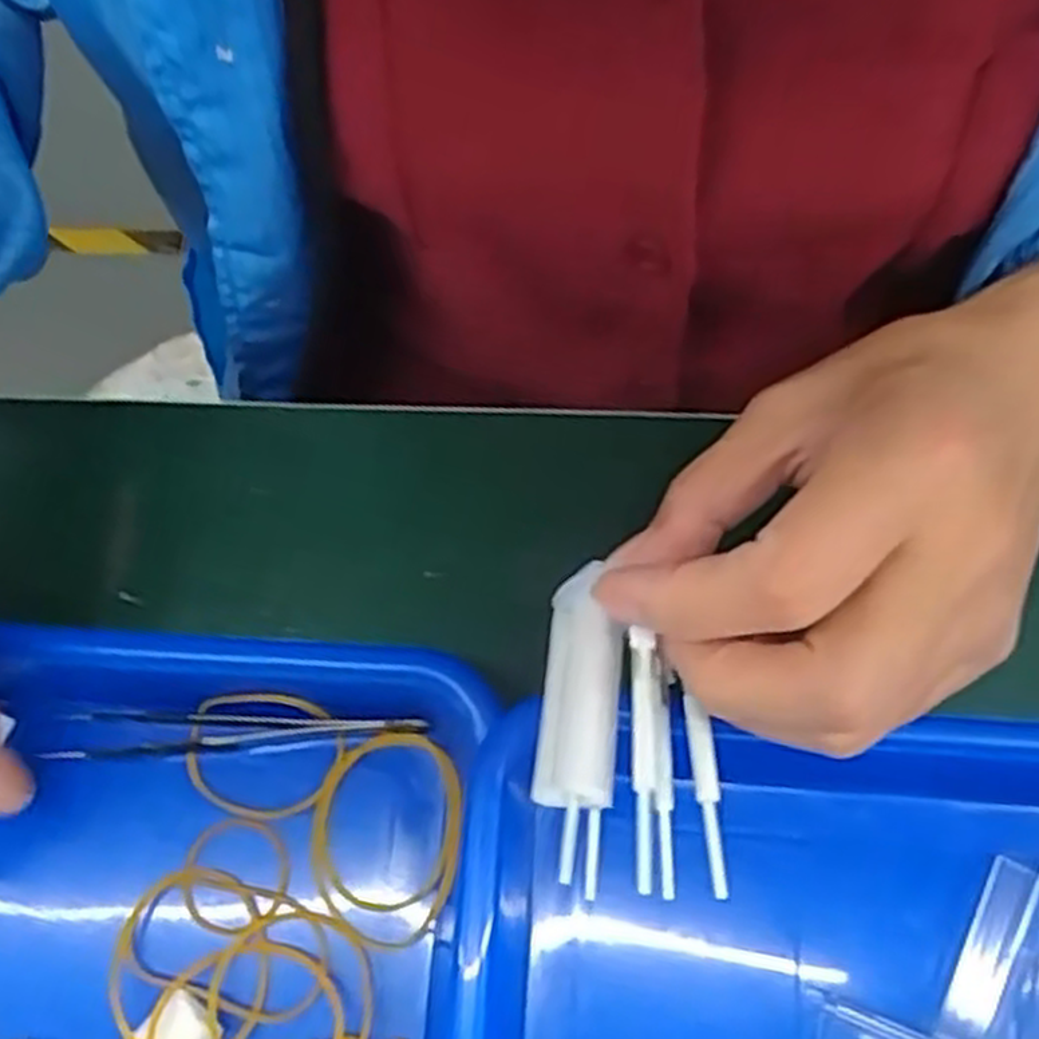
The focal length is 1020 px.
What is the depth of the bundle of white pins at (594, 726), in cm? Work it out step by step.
Edges: (566, 580), (594, 901)
Real size across the view ≈ 7.4 cm
Size in the image = √((594 - 566)² + (901 - 580)²) = 322 px
Distance from the camera = focal length · real size / size in the image = 1020 · 7.4 / 322 = 23.4 cm
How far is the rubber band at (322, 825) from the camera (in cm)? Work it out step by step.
Edges: (386, 731), (386, 948)
Real size across the view ≈ 6.4 cm
Size in the image = 948 - 731 = 217 px
Distance from the camera = focal length · real size / size in the image = 1020 · 6.4 / 217 = 30.1 cm
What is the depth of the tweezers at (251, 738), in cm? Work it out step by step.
Edges: (34, 752), (428, 728)
Real size across the view ≈ 11.9 cm
Size in the image = √((428 - 34)² + (752 - 728)²) = 395 px
Distance from the camera = focal length · real size / size in the image = 1020 · 11.9 / 395 = 30.7 cm
